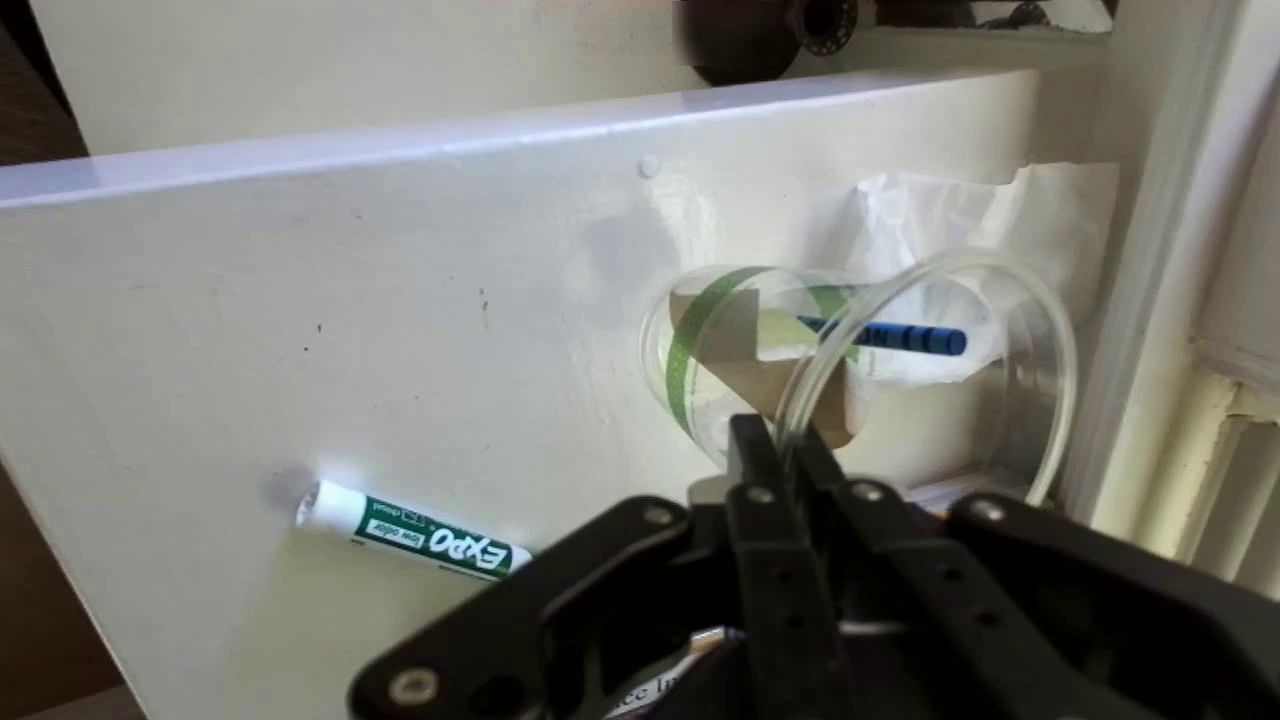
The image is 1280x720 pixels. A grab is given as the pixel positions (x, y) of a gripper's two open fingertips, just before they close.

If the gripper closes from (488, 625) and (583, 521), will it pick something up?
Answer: No

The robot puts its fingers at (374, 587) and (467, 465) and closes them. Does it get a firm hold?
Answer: Yes

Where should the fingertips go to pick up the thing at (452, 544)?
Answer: [[389, 562], [439, 487]]

